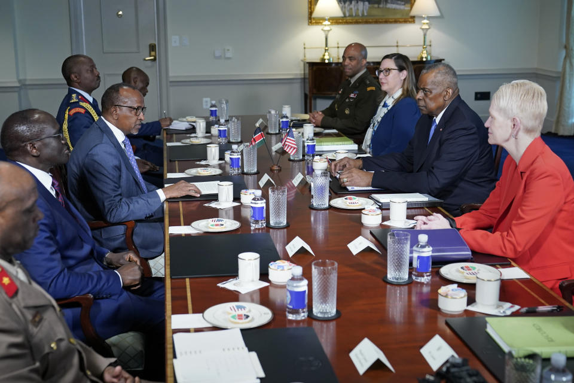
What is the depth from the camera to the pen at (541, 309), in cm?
182.4
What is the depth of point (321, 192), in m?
2.920
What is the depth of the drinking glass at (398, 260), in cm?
205.5
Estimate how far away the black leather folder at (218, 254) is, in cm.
234.0
